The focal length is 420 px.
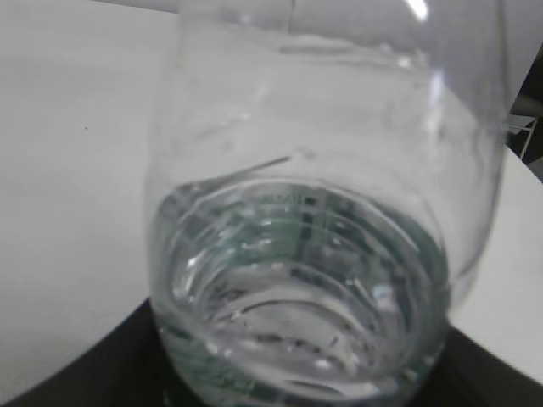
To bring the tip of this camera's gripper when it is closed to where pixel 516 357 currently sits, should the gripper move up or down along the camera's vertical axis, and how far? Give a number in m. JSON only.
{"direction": "down", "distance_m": 0.034}

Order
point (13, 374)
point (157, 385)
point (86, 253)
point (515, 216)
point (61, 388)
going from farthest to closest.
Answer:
point (515, 216)
point (86, 253)
point (13, 374)
point (157, 385)
point (61, 388)

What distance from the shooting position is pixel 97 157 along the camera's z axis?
10.14 inches

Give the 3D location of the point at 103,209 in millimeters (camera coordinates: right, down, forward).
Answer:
(-87, 10, 217)

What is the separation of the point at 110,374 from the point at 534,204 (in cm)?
29.8

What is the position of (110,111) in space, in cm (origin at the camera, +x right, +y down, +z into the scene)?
(-12.0, -5.9, 31.4)

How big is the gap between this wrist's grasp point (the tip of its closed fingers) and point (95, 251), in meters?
0.11

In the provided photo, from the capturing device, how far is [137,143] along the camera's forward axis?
0.28 m

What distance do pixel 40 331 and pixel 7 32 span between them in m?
0.39

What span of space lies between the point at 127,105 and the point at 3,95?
8.6 cm

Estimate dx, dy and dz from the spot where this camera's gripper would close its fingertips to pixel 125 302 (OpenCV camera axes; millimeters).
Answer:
(-62, 10, 50)

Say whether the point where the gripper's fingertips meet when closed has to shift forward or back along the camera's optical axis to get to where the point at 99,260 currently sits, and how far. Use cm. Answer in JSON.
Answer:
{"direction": "forward", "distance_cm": 6.7}

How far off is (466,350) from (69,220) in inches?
7.29

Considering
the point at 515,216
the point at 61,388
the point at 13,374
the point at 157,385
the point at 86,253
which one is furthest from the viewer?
the point at 515,216

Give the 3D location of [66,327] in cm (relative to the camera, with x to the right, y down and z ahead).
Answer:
(-7.6, 5.1, 15.7)

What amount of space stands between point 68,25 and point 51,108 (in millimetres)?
223

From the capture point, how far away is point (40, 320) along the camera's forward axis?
15.8cm

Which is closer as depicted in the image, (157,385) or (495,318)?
(157,385)

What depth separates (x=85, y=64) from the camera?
384 millimetres

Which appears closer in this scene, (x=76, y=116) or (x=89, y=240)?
(x=89, y=240)

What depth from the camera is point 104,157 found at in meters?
0.26

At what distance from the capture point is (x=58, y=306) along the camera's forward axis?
0.538 feet

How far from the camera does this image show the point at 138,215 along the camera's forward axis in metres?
0.22

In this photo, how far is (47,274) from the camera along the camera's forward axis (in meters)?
0.18

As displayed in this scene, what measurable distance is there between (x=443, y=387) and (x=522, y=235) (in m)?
0.21

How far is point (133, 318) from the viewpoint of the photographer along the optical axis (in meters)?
0.10
